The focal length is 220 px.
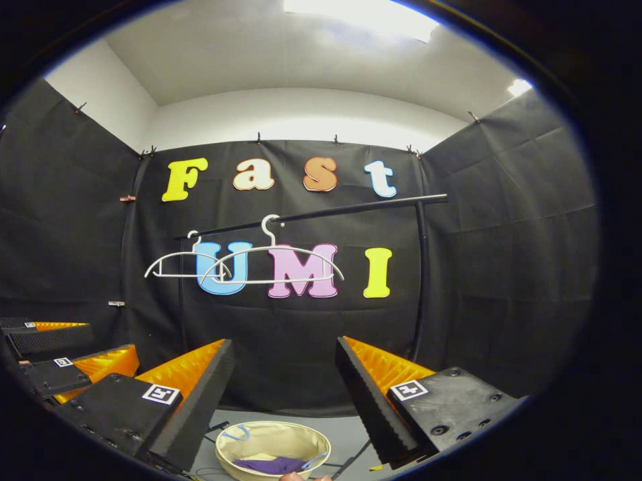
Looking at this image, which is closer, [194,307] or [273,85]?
[194,307]

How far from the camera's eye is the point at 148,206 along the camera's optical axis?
94.4 centimetres

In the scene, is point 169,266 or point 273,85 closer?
point 169,266

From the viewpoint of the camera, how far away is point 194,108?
1.441 m

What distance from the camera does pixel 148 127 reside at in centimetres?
131.2

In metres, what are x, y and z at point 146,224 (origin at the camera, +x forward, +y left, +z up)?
(0.920, 0.979, 0.117)

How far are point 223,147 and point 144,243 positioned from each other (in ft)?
2.690

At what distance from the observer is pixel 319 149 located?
123.8 centimetres

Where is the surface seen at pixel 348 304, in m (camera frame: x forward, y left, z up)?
(1.067, -0.153, -0.371)

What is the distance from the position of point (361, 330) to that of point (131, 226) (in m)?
1.473

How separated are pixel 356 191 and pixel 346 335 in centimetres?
89.8

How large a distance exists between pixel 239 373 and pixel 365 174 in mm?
1499

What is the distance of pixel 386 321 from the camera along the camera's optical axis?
3.567 ft

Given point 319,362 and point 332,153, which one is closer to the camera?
point 319,362

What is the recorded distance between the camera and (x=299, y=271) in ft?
3.406

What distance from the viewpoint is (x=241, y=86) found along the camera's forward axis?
1595 millimetres

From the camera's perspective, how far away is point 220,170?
3.555 feet

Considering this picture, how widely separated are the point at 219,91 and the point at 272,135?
4.286 ft

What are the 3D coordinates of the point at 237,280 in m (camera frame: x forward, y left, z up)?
(0.982, 0.404, -0.224)

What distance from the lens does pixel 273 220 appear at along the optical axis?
542 millimetres

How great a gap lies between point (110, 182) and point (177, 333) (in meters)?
1.063
